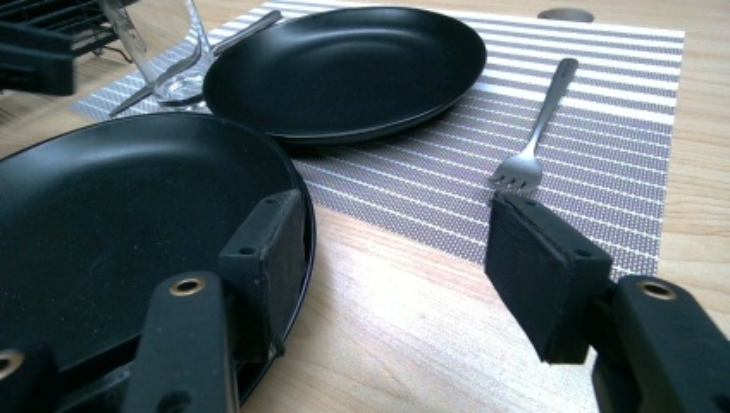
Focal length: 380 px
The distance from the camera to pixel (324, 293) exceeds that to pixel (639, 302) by 10.9 cm.
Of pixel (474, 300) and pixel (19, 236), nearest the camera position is pixel (474, 300).
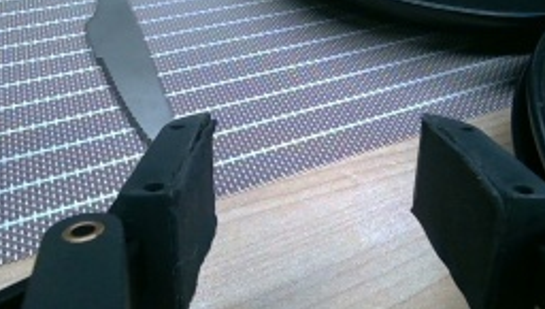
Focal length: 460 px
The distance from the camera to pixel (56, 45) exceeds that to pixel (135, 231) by 11.5 cm.
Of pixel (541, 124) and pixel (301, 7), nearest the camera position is pixel (541, 124).
